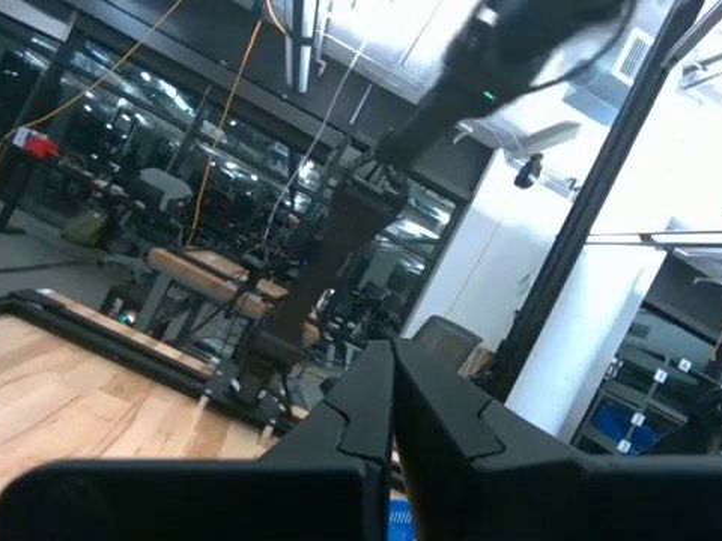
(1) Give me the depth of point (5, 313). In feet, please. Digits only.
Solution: 2.2
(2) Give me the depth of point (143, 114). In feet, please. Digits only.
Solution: 15.1
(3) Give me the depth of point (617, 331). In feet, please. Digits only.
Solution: 14.8
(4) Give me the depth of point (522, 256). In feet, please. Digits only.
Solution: 16.4
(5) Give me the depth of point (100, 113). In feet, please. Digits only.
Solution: 14.8
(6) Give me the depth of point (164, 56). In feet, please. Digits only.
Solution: 15.2
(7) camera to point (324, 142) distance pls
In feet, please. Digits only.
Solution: 15.9
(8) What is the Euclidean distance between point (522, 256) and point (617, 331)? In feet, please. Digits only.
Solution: 3.7
